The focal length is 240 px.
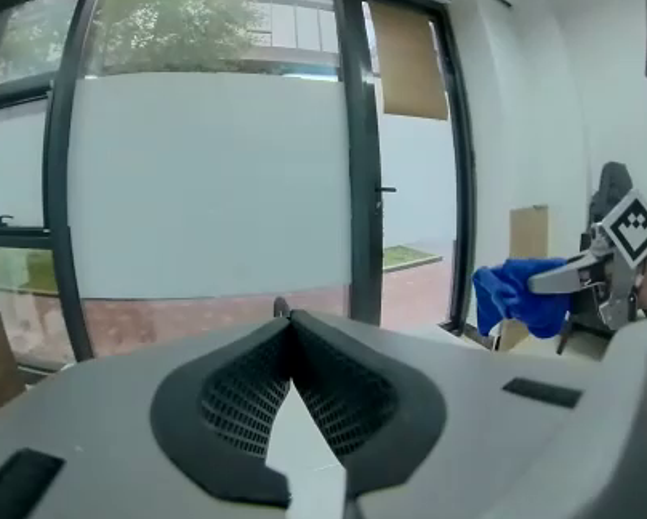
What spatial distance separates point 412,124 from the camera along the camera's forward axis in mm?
1287

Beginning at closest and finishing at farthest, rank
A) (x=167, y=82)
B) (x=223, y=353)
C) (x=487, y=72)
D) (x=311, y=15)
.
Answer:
(x=223, y=353) < (x=167, y=82) < (x=311, y=15) < (x=487, y=72)

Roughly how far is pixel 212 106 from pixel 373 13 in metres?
1.185

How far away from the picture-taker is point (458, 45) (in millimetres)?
1223

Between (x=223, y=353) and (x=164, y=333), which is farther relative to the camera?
(x=164, y=333)

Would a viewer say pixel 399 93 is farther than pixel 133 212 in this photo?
Yes

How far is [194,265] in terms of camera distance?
3.439 ft

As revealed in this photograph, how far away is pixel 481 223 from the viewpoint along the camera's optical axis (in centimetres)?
154.9

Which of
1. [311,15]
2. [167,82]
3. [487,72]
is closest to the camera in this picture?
[167,82]

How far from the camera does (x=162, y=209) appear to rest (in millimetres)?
928

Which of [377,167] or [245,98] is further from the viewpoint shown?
[377,167]

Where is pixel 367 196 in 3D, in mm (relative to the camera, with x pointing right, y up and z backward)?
(238, 327, -1254)

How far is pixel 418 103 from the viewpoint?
127.3cm

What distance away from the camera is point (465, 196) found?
1530 mm

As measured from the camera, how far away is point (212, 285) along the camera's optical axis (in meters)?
1.106

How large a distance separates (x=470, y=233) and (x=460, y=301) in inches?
19.73

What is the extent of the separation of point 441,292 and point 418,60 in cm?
157.7

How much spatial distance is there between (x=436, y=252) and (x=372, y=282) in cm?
52.8

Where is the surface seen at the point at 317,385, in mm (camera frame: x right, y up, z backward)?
(-1, -53, -101)

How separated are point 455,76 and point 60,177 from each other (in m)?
2.420

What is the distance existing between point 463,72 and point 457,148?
56.5 cm

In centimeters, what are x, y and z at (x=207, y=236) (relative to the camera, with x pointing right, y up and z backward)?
(-53.1, 9.2, -103.5)

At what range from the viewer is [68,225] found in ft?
2.501
